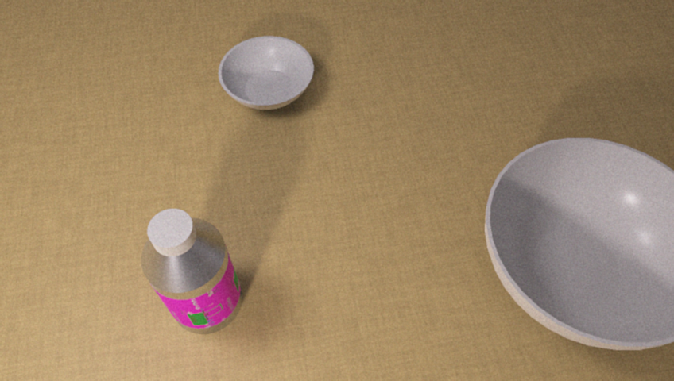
Question: Which of these two is further from the camera: the bowl at (265, 72), the bottle at (191, 271)?
Answer: the bowl

Question: Depth reading at pixel (467, 36)? Roughly is fine. Write numbers in words.
Answer: six hundred sixty-seven millimetres

Question: What's the camera's distance to pixel (101, 218)? Roughly is fine. Write numbers in words.
Answer: five hundred thirty-seven millimetres

